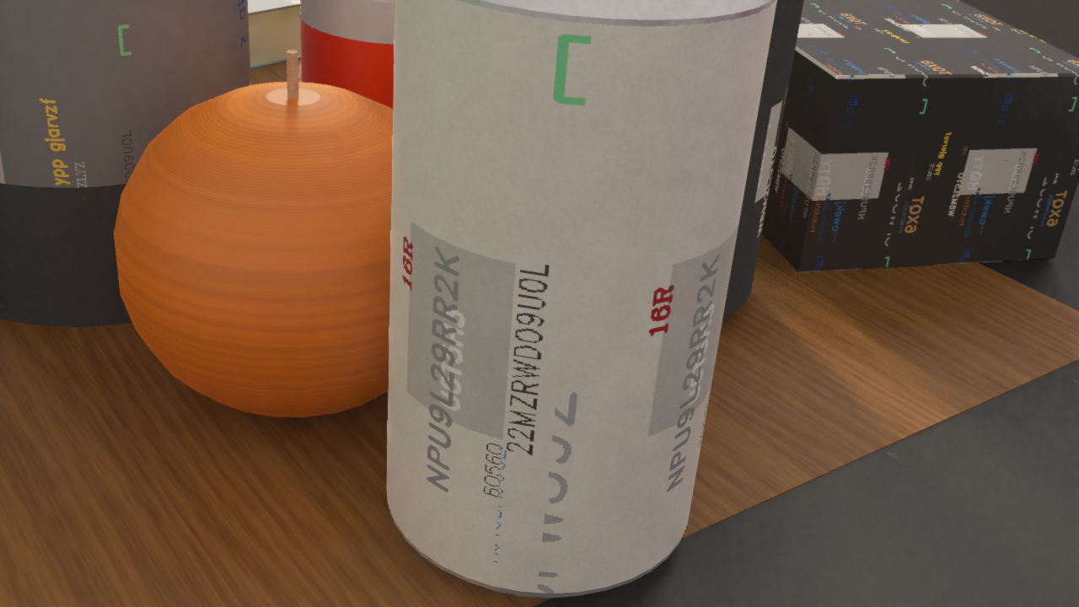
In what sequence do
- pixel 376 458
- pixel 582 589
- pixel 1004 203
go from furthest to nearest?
pixel 1004 203, pixel 376 458, pixel 582 589

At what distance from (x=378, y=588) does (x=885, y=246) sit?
215 millimetres

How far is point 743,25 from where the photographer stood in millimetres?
189

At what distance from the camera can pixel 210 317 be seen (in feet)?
0.81

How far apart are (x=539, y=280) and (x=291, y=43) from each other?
358 millimetres

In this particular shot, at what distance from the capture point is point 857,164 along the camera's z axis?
14.23 inches

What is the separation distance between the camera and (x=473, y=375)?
0.21 metres

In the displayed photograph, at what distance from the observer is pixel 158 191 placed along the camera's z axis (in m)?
0.25

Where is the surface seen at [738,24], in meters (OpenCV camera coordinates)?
(0.031, -0.044, 0.188)

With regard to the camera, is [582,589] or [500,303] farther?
[582,589]

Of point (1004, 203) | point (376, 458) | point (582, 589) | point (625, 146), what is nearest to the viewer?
point (625, 146)

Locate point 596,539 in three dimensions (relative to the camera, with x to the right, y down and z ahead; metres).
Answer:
(0.011, 0.045, 0.228)

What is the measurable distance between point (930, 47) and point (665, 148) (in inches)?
8.79

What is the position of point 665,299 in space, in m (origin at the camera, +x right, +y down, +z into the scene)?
(0.022, -0.001, 0.206)

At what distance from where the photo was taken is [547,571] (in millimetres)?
229

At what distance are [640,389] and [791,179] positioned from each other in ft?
0.60

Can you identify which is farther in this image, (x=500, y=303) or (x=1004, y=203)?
(x=1004, y=203)

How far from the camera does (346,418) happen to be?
28.8cm

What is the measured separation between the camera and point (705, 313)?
21.7 centimetres

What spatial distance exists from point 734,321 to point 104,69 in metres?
0.18

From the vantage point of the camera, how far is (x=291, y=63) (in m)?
0.26

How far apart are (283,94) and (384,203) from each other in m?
0.04
